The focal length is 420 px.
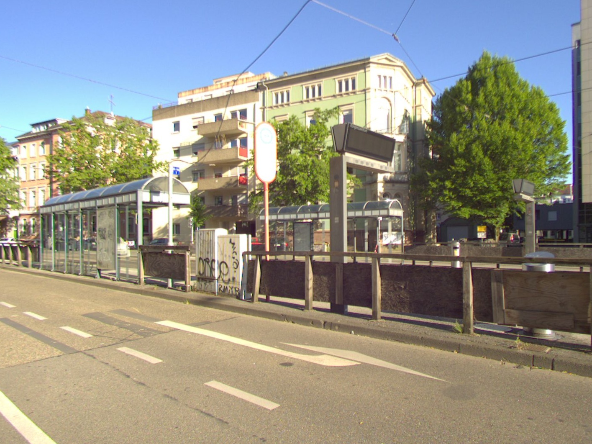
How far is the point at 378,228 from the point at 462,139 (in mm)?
14182

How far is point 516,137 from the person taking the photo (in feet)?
89.7

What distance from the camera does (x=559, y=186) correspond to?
32.2 metres

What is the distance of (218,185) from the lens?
41669 millimetres

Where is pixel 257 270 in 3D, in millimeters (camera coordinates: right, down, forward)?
(-765, 940, 8328)

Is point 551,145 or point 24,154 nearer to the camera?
point 551,145

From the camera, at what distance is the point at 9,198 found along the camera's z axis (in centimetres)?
5519

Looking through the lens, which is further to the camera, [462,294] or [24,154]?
[24,154]

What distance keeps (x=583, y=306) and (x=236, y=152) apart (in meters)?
38.0

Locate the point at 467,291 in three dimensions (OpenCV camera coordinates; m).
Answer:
(2.28, 0.90, 5.45)

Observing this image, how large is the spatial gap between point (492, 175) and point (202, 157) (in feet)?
89.8

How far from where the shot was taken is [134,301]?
9483mm

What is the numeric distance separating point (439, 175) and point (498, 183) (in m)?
3.93

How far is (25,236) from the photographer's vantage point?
200 ft

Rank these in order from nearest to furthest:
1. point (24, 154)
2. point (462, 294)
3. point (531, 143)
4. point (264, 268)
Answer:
point (462, 294) → point (264, 268) → point (531, 143) → point (24, 154)

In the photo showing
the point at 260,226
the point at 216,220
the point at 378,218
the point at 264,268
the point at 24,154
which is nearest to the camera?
the point at 264,268

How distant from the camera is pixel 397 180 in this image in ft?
113

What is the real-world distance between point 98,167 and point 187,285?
34799 mm

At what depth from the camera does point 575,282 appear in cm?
466

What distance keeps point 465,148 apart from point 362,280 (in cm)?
2637

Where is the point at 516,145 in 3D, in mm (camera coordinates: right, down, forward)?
(14571, -4895, 27153)

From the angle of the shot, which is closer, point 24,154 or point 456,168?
point 456,168

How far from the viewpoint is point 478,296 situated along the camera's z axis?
5371mm
